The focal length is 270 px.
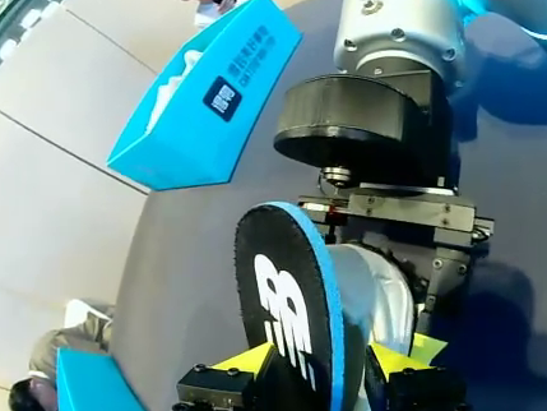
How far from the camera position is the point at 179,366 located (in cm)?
30.9

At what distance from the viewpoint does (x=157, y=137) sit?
1.013 ft

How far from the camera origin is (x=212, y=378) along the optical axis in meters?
0.077

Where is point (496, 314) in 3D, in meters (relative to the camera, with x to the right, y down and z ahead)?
(0.152, 0.072, 0.127)

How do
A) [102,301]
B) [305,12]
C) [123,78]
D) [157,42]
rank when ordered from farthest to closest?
[157,42], [123,78], [102,301], [305,12]

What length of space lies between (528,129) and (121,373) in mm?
745

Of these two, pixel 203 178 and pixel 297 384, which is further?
pixel 203 178

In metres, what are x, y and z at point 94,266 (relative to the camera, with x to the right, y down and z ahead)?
(-1.078, 0.303, 1.318)

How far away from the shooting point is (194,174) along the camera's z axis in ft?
1.313

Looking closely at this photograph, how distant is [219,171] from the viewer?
15.04 inches

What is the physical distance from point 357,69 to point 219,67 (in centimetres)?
27.2

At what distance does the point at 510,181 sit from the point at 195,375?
246 millimetres

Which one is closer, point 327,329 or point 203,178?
point 327,329

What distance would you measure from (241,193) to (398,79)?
10.44 inches

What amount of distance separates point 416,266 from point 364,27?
17.7cm

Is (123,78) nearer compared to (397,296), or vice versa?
(397,296)

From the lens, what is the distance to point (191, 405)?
2.69 inches

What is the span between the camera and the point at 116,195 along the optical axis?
1473 millimetres

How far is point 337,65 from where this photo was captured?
17.5 cm

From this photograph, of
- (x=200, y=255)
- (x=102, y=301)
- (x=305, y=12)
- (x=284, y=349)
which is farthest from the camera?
(x=102, y=301)

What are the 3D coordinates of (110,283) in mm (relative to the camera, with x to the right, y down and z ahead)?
(-1019, 424, 1381)

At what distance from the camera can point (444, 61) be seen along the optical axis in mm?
126

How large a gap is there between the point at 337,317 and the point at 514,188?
191mm
